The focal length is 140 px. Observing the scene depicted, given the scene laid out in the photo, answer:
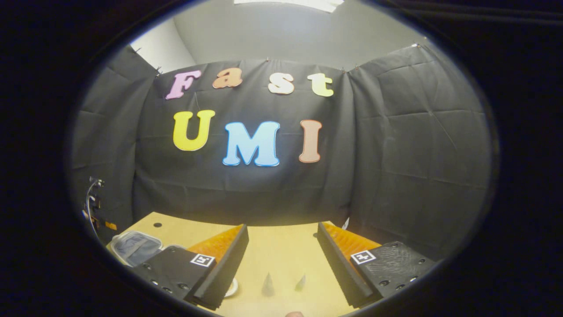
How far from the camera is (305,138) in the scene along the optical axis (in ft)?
2.819

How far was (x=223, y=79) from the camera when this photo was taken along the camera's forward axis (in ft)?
2.552

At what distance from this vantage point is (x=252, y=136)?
81.6 centimetres

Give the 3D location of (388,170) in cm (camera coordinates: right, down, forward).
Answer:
(63.4, 5.6, 66.3)

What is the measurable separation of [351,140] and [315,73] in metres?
0.666

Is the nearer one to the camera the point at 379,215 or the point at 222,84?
the point at 379,215

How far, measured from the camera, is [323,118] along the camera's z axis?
881 mm

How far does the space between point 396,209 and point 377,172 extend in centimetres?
30.0

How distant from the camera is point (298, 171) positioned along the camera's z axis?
2.825ft

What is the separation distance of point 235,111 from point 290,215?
2.758ft

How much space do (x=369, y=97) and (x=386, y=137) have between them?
368 millimetres

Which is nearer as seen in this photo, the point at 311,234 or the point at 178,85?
the point at 311,234

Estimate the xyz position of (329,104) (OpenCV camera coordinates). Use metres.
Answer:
(0.337, -0.471, 0.889)

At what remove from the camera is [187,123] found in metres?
0.751

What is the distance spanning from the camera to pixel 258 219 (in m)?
0.825

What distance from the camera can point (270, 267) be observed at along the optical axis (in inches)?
14.99

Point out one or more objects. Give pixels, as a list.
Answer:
- suitcase [134, 246]
